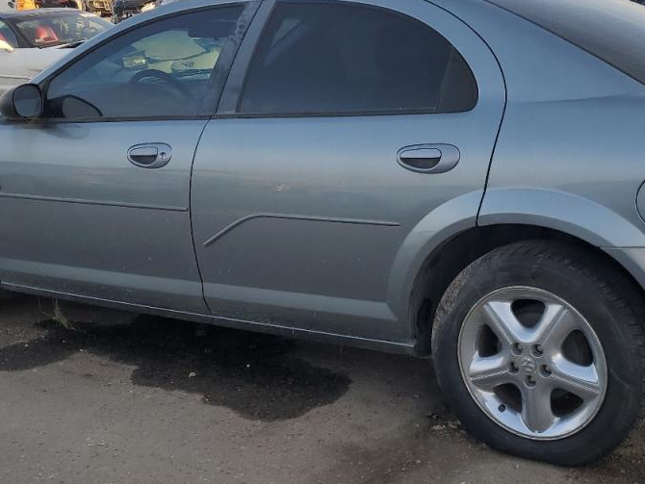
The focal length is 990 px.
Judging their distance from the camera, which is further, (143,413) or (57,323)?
(57,323)

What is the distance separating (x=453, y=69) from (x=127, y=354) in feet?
7.12

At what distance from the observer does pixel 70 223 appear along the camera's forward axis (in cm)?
436

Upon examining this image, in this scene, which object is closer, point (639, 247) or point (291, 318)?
point (639, 247)

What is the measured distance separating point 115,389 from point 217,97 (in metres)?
1.31

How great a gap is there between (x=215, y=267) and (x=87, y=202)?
0.71m

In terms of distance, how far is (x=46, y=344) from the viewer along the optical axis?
4.85m

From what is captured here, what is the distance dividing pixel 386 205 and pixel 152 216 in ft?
3.67

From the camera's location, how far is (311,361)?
4413 millimetres

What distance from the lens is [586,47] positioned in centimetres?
324

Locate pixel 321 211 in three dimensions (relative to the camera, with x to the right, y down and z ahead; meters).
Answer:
(0.00, -0.11, 3.56)

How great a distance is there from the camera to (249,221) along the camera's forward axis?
3.76 metres

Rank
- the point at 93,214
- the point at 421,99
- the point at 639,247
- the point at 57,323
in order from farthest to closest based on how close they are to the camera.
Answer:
the point at 57,323 > the point at 93,214 > the point at 421,99 > the point at 639,247

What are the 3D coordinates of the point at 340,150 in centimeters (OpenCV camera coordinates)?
(6, -33, 351)

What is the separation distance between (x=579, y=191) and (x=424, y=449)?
3.65ft

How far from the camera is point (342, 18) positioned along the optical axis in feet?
12.2

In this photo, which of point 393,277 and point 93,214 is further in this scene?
point 93,214

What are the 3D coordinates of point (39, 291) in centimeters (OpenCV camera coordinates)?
(-129, 22, 467)

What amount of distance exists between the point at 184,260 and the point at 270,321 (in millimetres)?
441

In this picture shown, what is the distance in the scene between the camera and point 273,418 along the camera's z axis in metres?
3.87

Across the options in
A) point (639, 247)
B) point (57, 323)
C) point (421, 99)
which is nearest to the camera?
point (639, 247)

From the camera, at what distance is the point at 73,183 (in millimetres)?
4306

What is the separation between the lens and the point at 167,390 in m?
4.21
